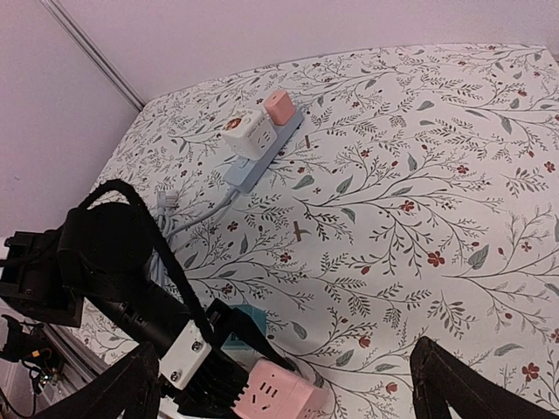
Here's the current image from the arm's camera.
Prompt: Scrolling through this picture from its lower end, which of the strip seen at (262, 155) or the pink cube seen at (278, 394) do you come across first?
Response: the pink cube

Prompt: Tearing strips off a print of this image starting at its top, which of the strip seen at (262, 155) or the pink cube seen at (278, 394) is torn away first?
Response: the strip

